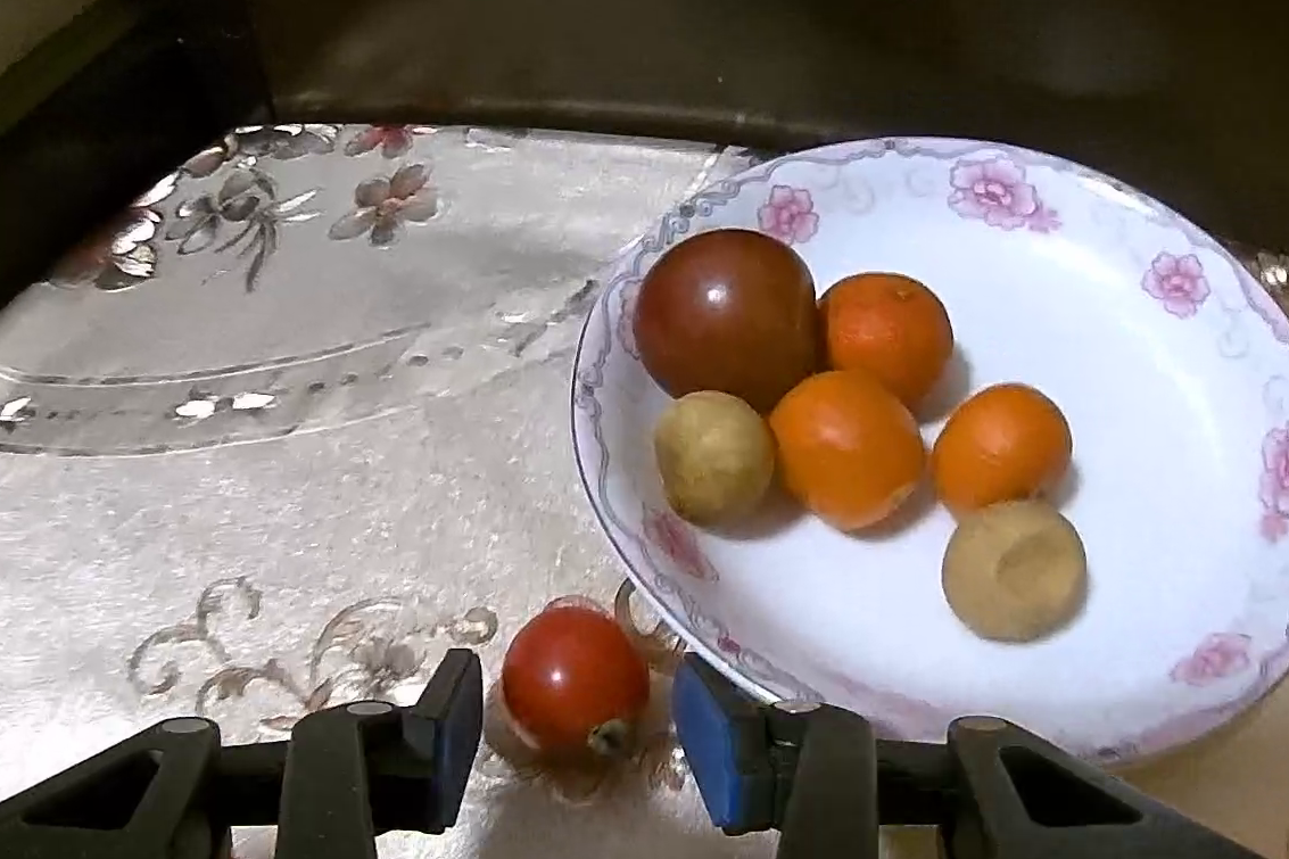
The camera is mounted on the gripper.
**From the camera's view, to reach the orange at (x=851, y=452), which way must the red tomato at (x=573, y=678) travel horizontally?**
right

**With respect to the white floral plate at (x=1205, y=493), is the red tomato at (x=573, y=678) on the right or the left as seen in the photo?**
left

**Estimate the width of the tan round fruit at (x=712, y=447): is it below 4.2 cm?**
yes

**Horizontally in the photo, is the path from the white floral plate at (x=1205, y=493) to the tan round fruit at (x=712, y=447) to the right or to the left?**
left

**Quick check: is the red tomato at (x=573, y=678) narrow enough for fingers that open to 6.2 cm?**
yes

**I'm curious, is the orange at (x=851, y=452) narrower than 8 cm?**
yes

**Which direction in the image, down or up, should the tan round fruit at (x=712, y=447) be moved toward the red tomato at (x=573, y=678)?**
down

